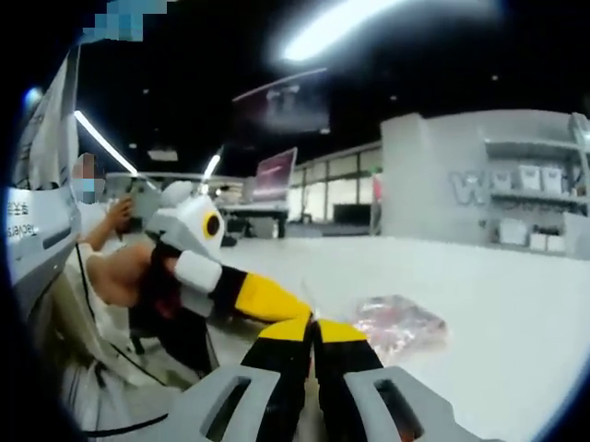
Give the depth of the surface at (306, 80) relative to the camera. Give it in m. Round it.
About 0.7 m from the camera.

Give the depth of the surface at (425, 134) relative to the camera. Give it in m. Round it.
About 2.3 m from the camera.

Give the depth of the surface at (272, 183) relative to the camera. Give it in m. Round it.
About 0.9 m from the camera.

Give the depth of the surface at (290, 125) relative to the camera. Give it in m. Round it.
About 0.8 m from the camera.

Give the depth of the surface at (454, 141) relative to the camera. Give it in m. Round it.
About 2.0 m from the camera.

Give the depth of the surface at (337, 195) relative to the camera. Give it in m. Round it.
About 4.6 m from the camera.

What's the depth to the surface at (344, 73) (m)? Round it.
Roughly 2.0 m from the viewpoint.

